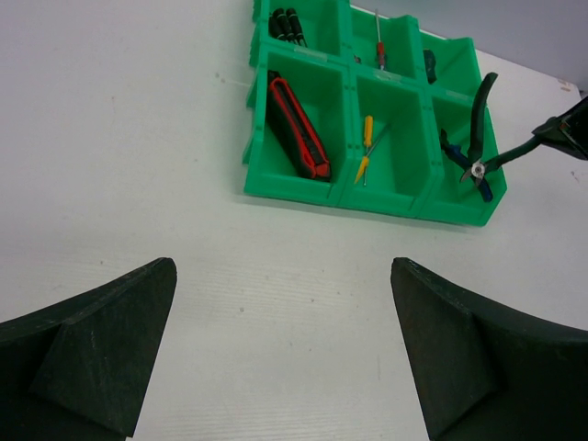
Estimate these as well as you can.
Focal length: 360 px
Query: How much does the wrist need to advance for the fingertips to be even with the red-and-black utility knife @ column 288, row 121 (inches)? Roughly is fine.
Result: 12 inches.
